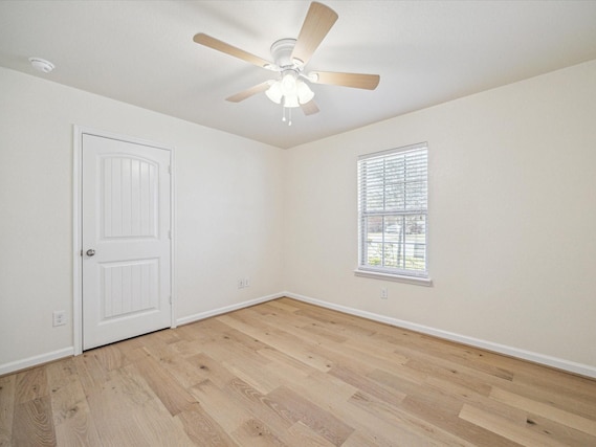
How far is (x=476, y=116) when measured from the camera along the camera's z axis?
2.44 m

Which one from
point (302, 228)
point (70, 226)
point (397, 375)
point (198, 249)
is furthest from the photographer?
point (302, 228)

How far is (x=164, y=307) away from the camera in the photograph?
123 inches

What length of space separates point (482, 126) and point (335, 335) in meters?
2.60

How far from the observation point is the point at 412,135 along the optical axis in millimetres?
2882

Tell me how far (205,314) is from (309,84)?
117 inches

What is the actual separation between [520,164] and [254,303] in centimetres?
361

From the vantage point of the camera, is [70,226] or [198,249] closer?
[70,226]

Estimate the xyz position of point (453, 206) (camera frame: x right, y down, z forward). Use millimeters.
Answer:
(1616, -173, 2596)

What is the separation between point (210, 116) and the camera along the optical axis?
3140mm

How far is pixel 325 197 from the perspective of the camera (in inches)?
150

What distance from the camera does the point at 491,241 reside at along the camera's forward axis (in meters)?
2.35

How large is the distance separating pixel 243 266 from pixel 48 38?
2910mm

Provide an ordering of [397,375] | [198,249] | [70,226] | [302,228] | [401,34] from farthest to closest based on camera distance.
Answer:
[302,228] → [198,249] → [70,226] → [397,375] → [401,34]

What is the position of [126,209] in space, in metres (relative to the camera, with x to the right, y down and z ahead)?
(-1.81, -0.14, 2.85)

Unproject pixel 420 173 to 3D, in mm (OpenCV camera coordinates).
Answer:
(1395, -567, 2852)

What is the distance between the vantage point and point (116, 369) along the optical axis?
2.28 metres

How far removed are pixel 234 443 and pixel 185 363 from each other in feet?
3.47

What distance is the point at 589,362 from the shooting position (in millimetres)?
1897

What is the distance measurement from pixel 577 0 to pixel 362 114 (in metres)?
1.78

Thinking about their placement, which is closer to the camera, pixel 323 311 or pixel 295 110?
pixel 295 110

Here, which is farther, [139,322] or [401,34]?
[139,322]

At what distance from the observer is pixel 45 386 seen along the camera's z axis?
81.1 inches
